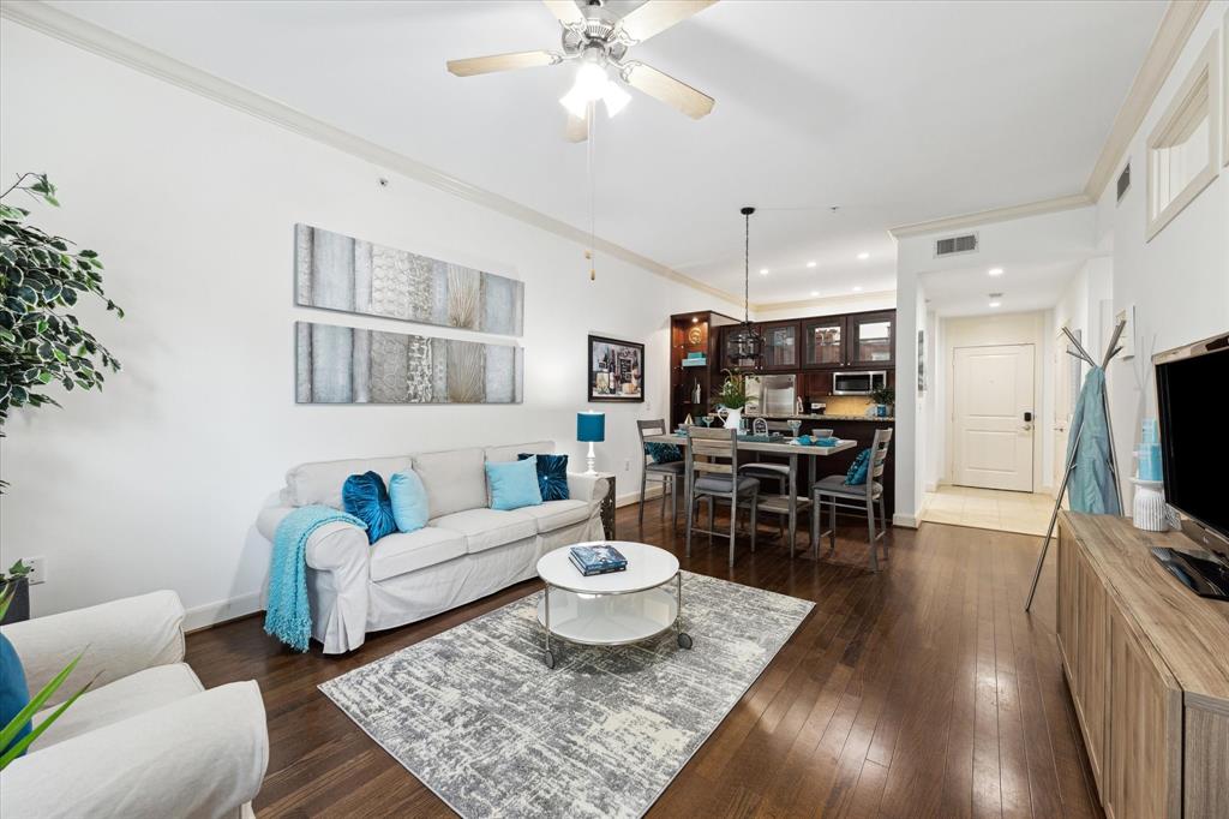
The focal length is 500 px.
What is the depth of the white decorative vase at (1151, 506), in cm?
201.2
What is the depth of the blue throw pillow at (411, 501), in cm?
299.0
